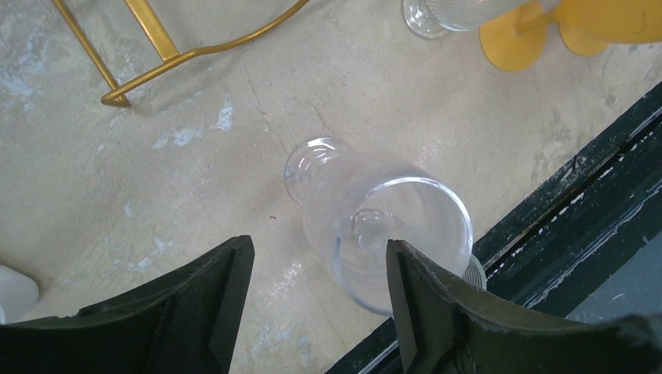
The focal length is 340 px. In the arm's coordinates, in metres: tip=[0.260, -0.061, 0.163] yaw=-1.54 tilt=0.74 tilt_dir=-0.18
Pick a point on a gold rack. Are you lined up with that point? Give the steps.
Gold rack: at (145, 77)
Where the gripper would land, going straight down: (292, 195)
Gap right in the image ≈ -0.099 m
Gap up in the image ≈ 0.087 m
Image right, in the arm's axes = (cos(yaw), sin(yaw)) = (cos(-1.54), sin(-1.54)) = (0.031, -1.000)
Image up, in the arm's axes = (-sin(yaw), cos(yaw)) = (1.000, 0.031)
Move = gap right × image right + gap up × image up = -0.099 × (0.031, -1.000) + 0.087 × (1.000, 0.031) = (0.084, 0.102) m
New position = tip + move = (0.260, -0.061) + (0.084, 0.102) = (0.344, 0.041) m
Length of the move = √(0.084² + 0.102²) = 0.132 m
Lined up (within 0.02 m)? 0.132 ≥ 0.02, so no
